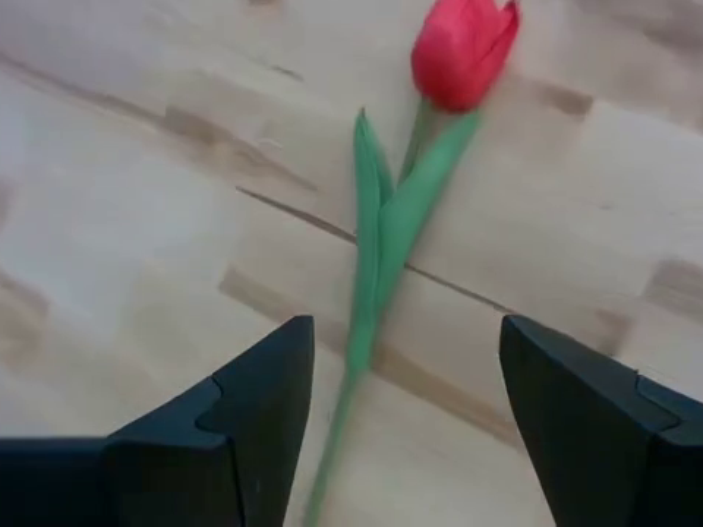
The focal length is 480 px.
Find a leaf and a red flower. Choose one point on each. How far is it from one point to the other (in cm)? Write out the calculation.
Leaf: pixel (407, 210), depth ≈ 19.1 cm
Red flower: pixel (469, 30), depth ≈ 16.7 cm
Gap across the image ≈ 6.4 cm
Depth gap = 19.1 - 16.7 = 2.4 cm
Straight-line distance = sqrt(gap across the image^2 + depth gap^2) = sqrt(6.4^2 + 2.4^2) = 6.8 cm
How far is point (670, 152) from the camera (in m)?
0.171
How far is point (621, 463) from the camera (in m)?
0.066
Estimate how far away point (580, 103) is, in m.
0.180
